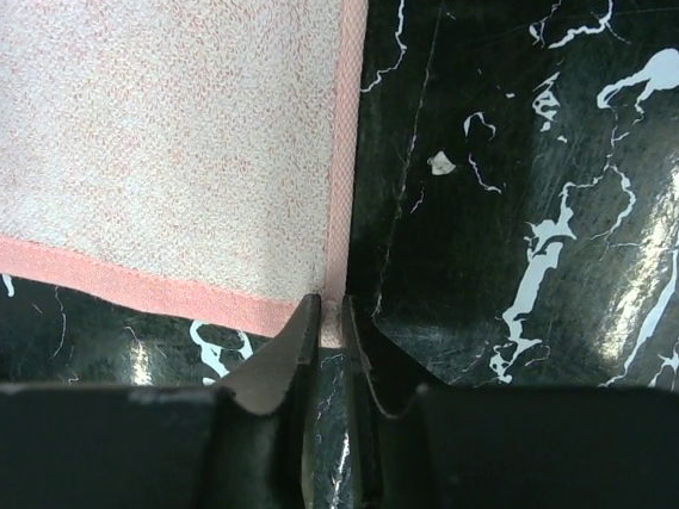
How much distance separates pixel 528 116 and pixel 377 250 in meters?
0.056

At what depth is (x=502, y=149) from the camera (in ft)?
0.408

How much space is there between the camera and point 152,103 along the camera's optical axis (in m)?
0.139

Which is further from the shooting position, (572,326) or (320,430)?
(320,430)

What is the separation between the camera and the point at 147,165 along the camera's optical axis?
0.147m

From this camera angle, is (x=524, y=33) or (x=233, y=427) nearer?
(x=233, y=427)

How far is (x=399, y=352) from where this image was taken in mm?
98

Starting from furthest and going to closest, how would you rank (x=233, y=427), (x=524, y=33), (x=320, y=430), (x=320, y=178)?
(x=320, y=430), (x=320, y=178), (x=524, y=33), (x=233, y=427)

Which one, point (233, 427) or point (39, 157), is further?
point (39, 157)

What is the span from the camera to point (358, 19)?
119 millimetres

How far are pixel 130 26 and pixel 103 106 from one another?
0.026 meters

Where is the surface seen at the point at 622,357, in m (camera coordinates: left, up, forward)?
(-0.085, -0.031, 0.140)

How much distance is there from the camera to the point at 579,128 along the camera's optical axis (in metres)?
0.119

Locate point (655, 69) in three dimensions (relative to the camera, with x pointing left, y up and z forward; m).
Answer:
(-0.076, 0.044, 0.110)

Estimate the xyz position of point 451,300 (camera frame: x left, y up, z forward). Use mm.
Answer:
(-35, -14, 144)

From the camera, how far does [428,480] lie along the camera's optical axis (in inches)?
1.67

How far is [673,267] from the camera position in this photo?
12.7 centimetres

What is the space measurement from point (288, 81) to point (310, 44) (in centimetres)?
1.2

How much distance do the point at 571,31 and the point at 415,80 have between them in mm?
38

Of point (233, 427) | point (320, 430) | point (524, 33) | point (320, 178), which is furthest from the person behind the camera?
point (320, 430)

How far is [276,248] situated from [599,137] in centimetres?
9.6

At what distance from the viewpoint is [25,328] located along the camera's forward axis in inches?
7.37

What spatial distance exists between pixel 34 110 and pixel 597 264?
7.03 inches
